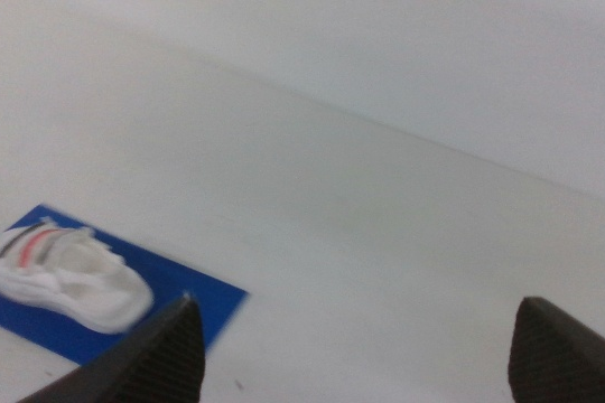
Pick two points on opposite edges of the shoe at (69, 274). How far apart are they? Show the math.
Real size ≈ 6.3 cm
Endpoints: (56, 312), (87, 229)
Size in the image = √((87 − 56)² + (312 − 229)²) = 89 px
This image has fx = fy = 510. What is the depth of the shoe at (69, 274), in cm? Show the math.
Distance from the camera = focal length × real size / size in the image = 510 × 6.3 / 89 = 36.1 cm
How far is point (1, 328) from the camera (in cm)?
34.0
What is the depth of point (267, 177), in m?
0.491
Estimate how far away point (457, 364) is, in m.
0.377
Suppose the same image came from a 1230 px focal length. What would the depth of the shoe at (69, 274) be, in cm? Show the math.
Distance from the camera = focal length × real size / size in the image = 1230 × 6.3 / 89 = 87.1 cm
